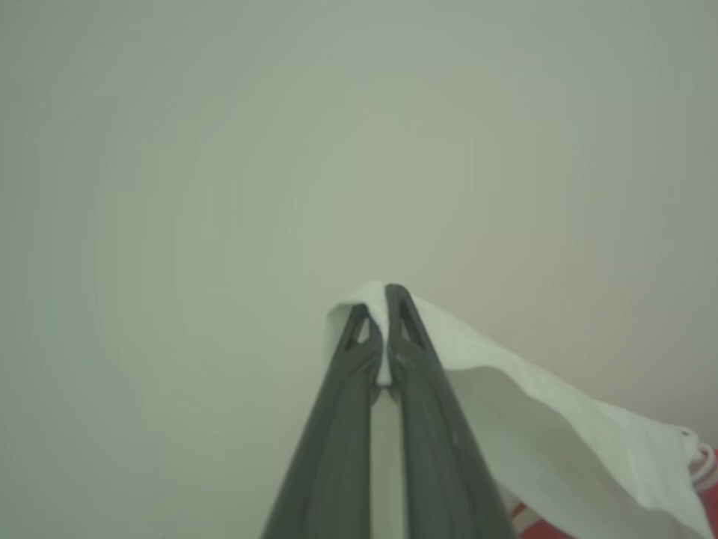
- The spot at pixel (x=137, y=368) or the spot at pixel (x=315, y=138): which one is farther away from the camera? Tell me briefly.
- The spot at pixel (x=315, y=138), it's more distant.
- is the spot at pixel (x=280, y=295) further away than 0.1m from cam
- yes
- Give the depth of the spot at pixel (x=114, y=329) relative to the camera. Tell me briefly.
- Maybe 0.229m.
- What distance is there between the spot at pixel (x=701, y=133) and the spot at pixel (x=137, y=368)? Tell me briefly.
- roughly 0.533m
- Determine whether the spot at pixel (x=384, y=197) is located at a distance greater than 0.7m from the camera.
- no
